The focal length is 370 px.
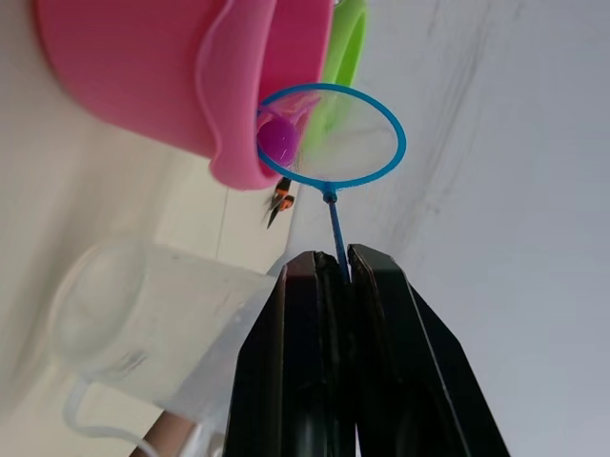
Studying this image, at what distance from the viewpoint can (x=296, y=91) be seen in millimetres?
196

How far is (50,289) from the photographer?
0.189 meters

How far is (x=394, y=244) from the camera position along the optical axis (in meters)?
0.752

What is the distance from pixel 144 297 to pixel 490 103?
2.047ft

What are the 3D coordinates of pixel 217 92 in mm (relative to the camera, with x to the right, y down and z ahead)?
(-26, -40, 112)

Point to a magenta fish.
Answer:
(278, 141)

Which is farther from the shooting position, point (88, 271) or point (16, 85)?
point (88, 271)

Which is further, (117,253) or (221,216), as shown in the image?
(221,216)

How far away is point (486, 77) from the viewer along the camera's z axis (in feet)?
1.996

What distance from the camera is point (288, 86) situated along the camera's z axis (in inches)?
7.91

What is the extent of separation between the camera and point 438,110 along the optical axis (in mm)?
647

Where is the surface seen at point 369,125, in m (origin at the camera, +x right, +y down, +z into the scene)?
(0.033, -0.052, 0.190)

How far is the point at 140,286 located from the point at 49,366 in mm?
62

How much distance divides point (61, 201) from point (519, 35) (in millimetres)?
668

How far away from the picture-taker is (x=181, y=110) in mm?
125

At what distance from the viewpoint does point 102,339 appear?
207 millimetres

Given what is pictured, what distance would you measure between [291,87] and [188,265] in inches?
4.63

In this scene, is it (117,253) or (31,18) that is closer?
(31,18)
